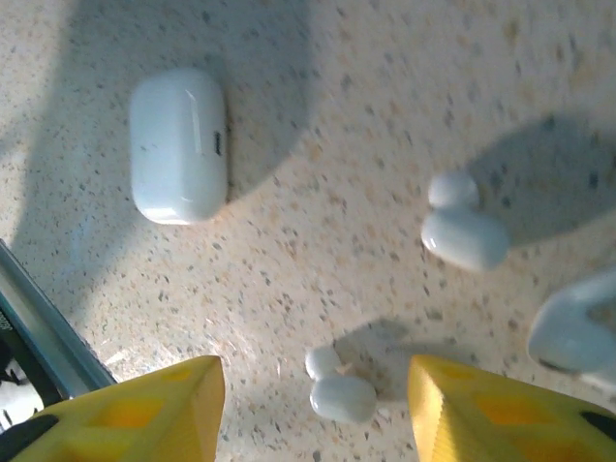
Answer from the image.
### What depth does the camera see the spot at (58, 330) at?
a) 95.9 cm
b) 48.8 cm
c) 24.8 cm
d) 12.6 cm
c

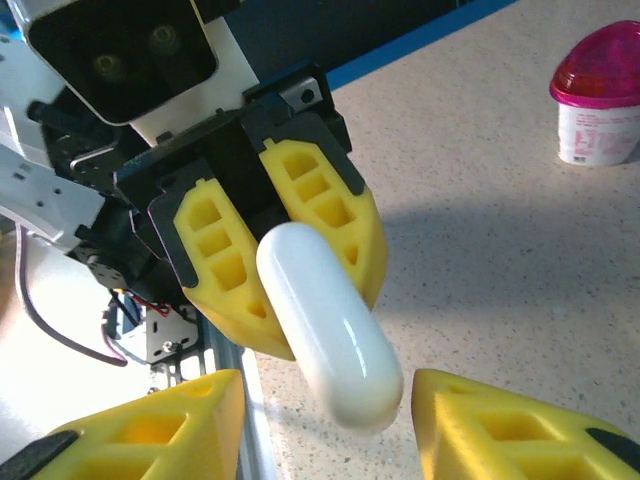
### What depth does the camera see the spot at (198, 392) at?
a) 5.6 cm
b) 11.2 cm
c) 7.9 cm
c

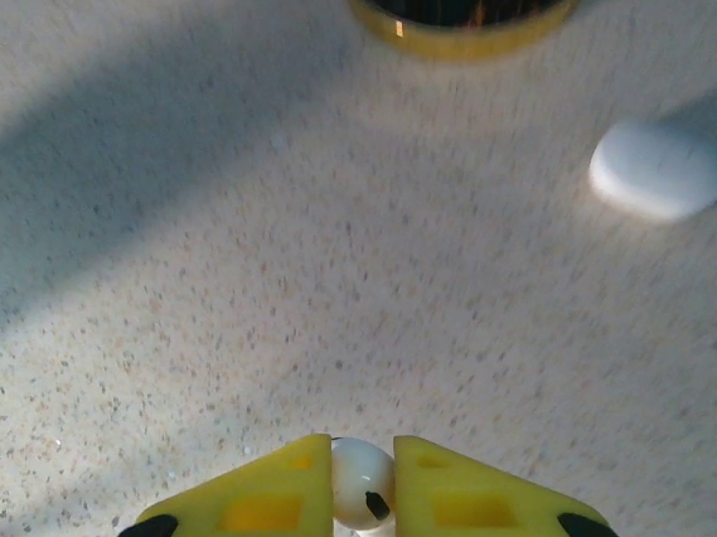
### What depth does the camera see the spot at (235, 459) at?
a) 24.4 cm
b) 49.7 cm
a

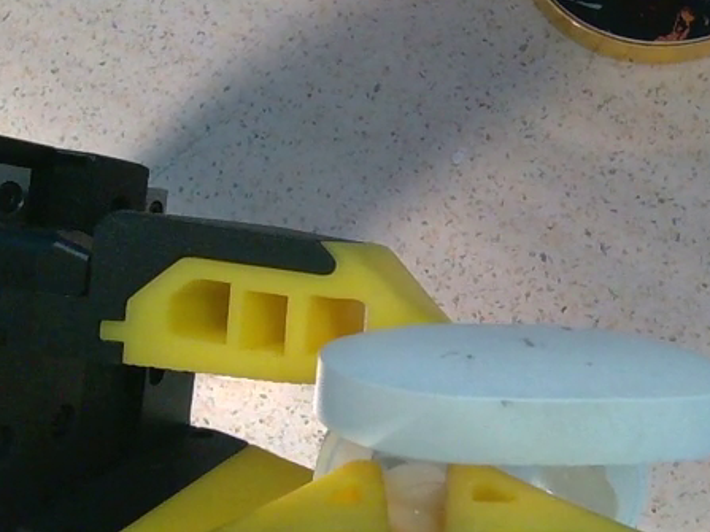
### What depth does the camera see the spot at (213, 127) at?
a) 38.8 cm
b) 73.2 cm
a

